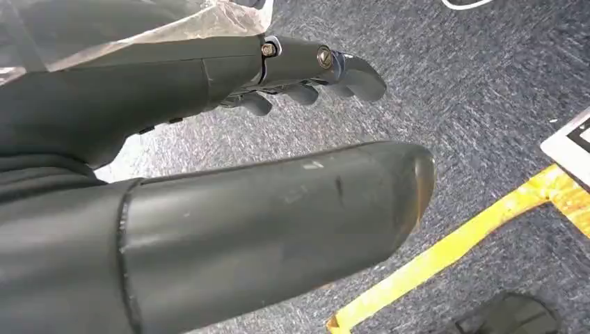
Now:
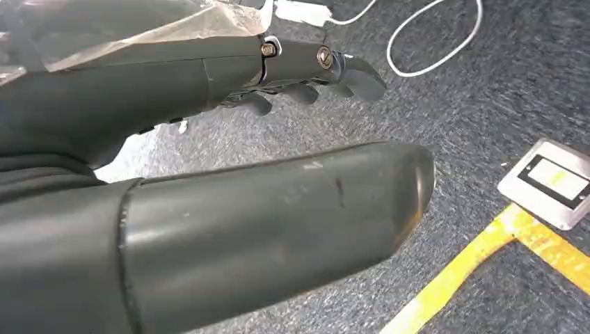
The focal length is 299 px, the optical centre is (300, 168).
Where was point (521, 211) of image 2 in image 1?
[562, 174]
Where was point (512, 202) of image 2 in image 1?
[554, 163]
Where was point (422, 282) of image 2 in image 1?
[440, 235]
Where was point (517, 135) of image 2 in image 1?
[578, 88]
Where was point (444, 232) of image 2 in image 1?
[472, 187]
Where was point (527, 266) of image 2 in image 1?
[556, 230]
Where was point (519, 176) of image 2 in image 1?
[569, 135]
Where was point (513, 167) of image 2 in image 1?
[563, 125]
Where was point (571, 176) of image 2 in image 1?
out of view
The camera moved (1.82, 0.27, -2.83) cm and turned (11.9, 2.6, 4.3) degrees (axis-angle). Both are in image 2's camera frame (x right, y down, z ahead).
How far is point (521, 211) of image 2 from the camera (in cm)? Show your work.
In image 1: (562, 174)
Lens distortion: small
Corrected for the turn = (562, 174) rotated by (-11.9, -2.6, -4.3) degrees = (546, 217)
Disparity in x = 546 − 521 = 25 px
Pixels from centre = 546 − 300 = 246 px
Depth = (focal length × move right − pixels from centre × move ahead) / disparity = (299 × 1.82 − 246 × (-2.83)) / 25 = (544.18 − (-696.18)) / 25 = 1240.36 / 25 = 49.6 cm
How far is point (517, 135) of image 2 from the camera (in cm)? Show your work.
In image 1: (578, 88)
Lens distortion: small
Corrected for the turn = (578, 88) rotated by (-11.9, -2.6, -4.3) degrees = (540, 135)
Disparity in x = 540 − 517 = 23 px
Pixels from centre = 540 − 300 = 240 px
Depth = (focal length × move right − pixels from centre × move ahead) / disparity = (299 × 1.82 − 240 × (-2.83)) / 23 = (544.18 − (-679.2)) / 23 = 1223.38 / 23 = 53.2 cm
